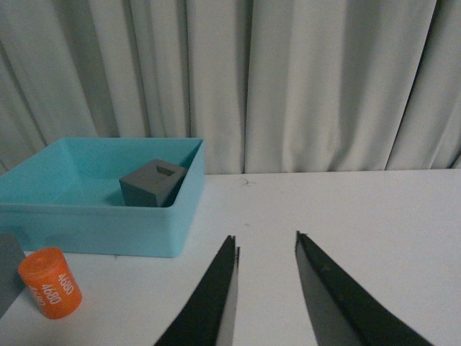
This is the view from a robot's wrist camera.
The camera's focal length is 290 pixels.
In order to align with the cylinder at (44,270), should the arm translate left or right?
left
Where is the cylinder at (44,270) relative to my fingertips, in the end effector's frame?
Left by 22.0 centimetres, down by 18.4 centimetres, forward by 14.8 centimetres.
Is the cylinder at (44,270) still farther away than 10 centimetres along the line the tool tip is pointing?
Yes.
